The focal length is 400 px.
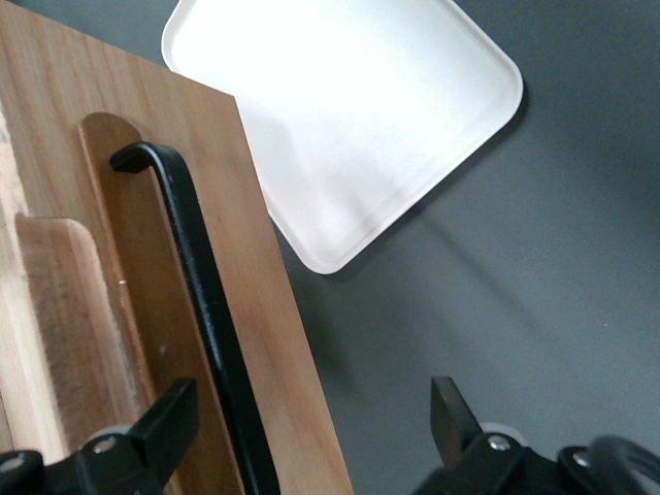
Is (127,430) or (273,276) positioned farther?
(273,276)

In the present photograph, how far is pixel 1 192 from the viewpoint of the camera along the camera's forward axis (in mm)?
137

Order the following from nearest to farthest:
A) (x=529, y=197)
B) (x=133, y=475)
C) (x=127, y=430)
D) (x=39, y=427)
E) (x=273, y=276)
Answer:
(x=133, y=475) < (x=127, y=430) < (x=39, y=427) < (x=273, y=276) < (x=529, y=197)

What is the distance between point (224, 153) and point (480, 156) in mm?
226

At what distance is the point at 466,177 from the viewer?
358 millimetres

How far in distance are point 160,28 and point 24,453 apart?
1.827 feet

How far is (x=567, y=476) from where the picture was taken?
0.087m

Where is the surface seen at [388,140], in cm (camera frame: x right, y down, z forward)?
(5.2, -10.4, 38.6)

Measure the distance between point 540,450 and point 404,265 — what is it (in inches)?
8.01

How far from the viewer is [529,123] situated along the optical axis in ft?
1.085

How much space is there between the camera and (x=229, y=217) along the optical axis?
0.740 feet

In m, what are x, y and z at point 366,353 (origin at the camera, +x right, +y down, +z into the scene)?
(0.034, 0.112, 0.421)

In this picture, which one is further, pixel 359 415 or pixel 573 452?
pixel 359 415

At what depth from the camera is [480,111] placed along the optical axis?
346mm

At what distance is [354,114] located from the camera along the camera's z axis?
15.72 inches

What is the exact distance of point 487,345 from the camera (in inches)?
14.29

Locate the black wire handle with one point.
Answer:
(201, 299)

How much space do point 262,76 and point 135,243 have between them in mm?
342
